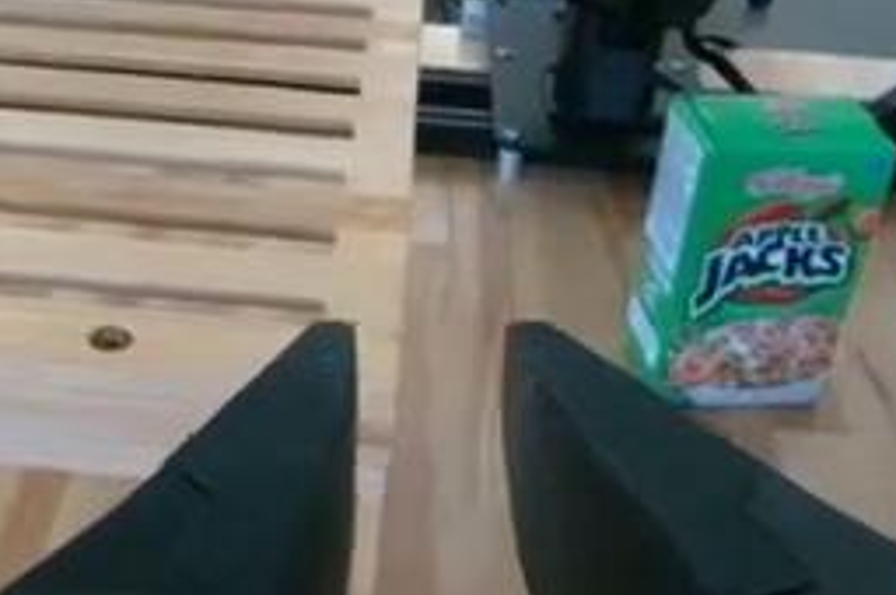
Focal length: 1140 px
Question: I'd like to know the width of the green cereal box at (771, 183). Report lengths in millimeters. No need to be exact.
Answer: 82

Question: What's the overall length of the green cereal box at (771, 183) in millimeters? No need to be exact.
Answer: 127

